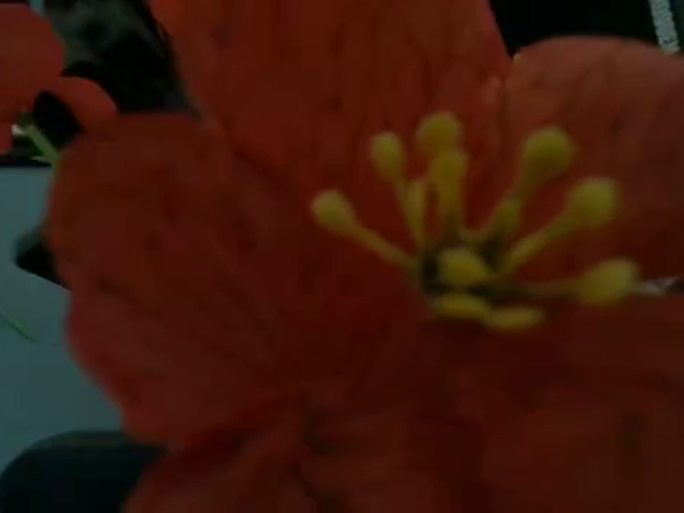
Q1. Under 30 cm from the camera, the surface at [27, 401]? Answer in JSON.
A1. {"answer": false}

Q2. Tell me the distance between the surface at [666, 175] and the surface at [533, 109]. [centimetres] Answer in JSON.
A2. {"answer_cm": 2.4}

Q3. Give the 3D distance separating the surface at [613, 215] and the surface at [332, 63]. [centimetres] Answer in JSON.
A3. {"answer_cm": 5.6}

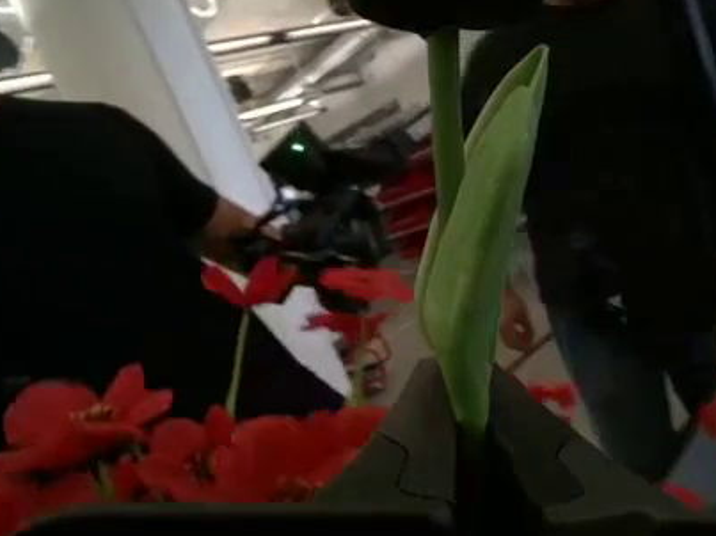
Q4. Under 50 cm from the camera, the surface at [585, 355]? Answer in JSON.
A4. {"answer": false}

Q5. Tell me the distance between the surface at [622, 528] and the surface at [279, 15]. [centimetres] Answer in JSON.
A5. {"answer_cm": 493.9}

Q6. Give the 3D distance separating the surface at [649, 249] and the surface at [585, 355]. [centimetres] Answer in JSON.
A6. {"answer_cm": 24.5}

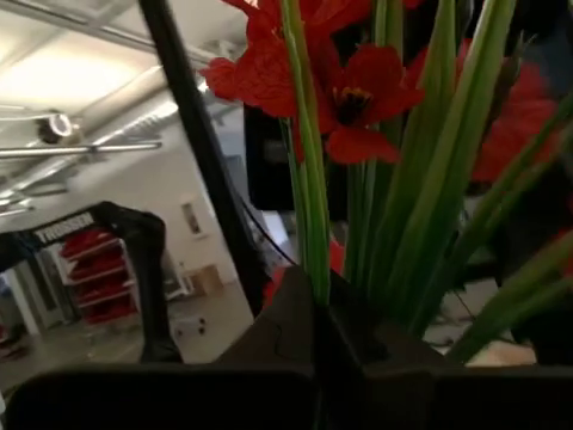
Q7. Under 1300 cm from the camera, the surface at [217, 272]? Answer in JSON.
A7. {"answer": true}

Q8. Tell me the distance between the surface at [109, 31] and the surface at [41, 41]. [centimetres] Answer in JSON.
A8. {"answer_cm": 58.5}

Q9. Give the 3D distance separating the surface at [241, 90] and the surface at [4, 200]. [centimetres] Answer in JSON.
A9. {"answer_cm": 584.8}

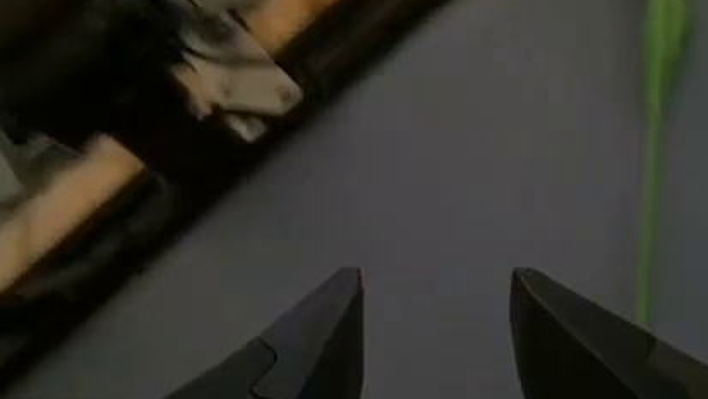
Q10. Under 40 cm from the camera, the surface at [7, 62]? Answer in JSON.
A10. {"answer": true}

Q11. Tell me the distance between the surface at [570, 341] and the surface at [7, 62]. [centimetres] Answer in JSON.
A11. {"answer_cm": 30.9}

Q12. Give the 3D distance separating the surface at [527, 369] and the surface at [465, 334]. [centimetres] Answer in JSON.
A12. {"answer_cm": 15.8}

